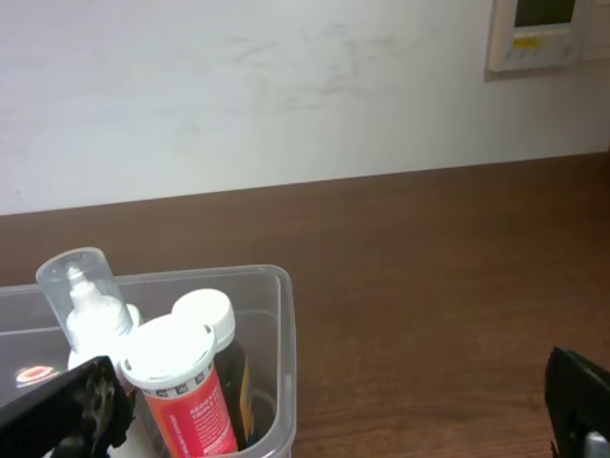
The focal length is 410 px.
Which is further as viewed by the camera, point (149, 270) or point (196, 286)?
point (149, 270)

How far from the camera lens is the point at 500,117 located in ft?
1.986

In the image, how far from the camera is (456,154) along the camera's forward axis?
2.065ft

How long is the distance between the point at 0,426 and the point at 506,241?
0.471m

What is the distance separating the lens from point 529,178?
1.925 feet

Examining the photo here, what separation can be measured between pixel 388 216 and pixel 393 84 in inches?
7.60

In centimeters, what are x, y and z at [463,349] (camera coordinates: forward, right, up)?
(32.2, 12.5, -9.5)

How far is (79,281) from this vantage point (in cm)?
19.3

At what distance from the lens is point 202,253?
18.75 inches

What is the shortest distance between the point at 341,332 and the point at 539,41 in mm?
491

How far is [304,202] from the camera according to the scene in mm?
569

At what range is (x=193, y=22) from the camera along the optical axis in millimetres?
514

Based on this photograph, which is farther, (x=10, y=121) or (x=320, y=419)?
(x=10, y=121)

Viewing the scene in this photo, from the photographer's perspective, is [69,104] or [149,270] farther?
[69,104]

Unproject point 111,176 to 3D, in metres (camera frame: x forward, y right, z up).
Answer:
(0.603, -0.281, 0.077)

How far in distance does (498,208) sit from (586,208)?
0.105 meters

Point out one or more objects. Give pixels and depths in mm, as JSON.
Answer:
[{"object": "wall thermostat", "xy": [548, 31], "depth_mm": 543}, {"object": "red bottle", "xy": [183, 389], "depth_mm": 140}]

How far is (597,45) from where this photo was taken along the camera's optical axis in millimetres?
559
